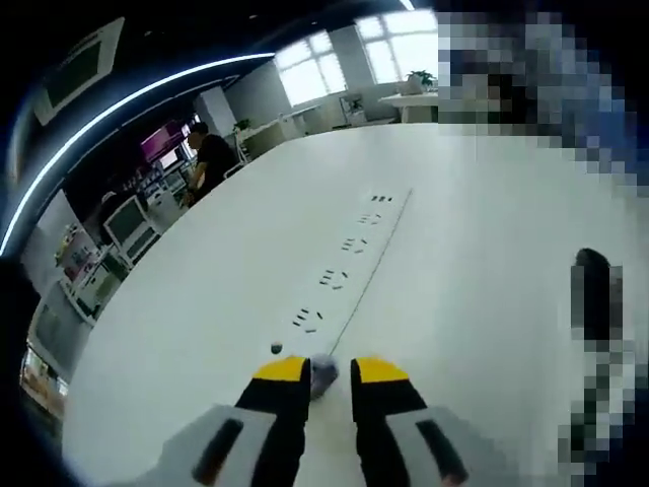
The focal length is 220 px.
- the spot at (x=155, y=212) depth (from camera): 184.2 cm.
- sensor-to-white table at (x=303, y=232) distance: 24.8 cm.
- farther item, the spot at (x=403, y=351) vs the spot at (x=379, y=379): The spot at (x=403, y=351).
- the spot at (x=193, y=338) depth estimate: 17.8 cm.
- the spot at (x=431, y=270) depth value: 15.9 cm.
- closest between the spot at (x=488, y=222) and the spot at (x=334, y=107): The spot at (x=488, y=222).
